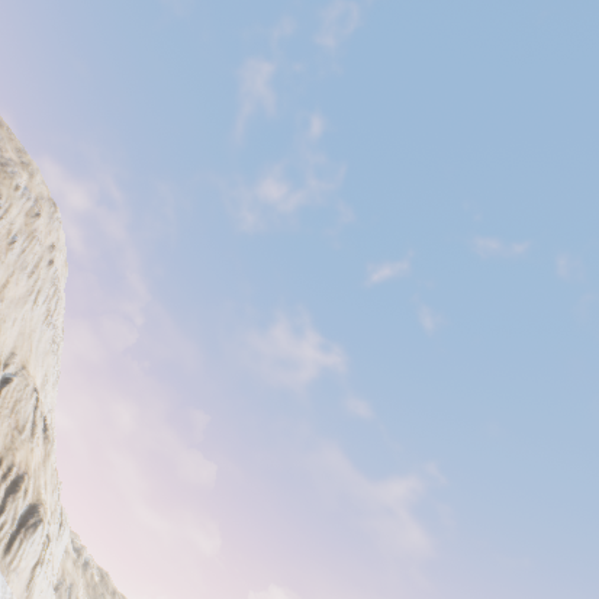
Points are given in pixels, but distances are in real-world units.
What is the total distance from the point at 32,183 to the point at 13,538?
54.6 metres

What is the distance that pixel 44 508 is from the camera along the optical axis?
43.5m

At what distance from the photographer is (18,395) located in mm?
49077

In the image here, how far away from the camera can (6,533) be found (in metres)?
36.7

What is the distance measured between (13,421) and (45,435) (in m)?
7.94

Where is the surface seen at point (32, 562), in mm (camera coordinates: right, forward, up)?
(-24741, 38562, -24058)

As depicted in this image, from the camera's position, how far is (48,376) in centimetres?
6774

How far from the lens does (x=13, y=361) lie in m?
52.0

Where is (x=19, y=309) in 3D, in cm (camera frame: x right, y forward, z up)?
(-3639, 5765, -173)

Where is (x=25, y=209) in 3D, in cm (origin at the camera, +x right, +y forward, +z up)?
(-3899, 6464, 1195)

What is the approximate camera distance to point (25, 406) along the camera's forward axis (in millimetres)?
49828

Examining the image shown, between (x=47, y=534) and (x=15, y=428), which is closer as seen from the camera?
(x=47, y=534)

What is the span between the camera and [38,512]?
41.7 meters

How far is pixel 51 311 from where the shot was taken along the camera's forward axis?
69.7 meters

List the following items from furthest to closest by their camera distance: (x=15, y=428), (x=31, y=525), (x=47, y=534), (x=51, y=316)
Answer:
1. (x=51, y=316)
2. (x=15, y=428)
3. (x=47, y=534)
4. (x=31, y=525)

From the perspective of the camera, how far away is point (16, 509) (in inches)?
1538

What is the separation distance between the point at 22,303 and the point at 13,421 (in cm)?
1824

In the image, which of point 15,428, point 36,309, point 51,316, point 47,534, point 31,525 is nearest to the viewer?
point 31,525

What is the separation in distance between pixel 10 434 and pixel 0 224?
25377 millimetres

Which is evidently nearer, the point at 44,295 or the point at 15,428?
the point at 15,428

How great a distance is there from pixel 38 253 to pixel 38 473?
3377 centimetres

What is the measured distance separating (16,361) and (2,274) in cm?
1043
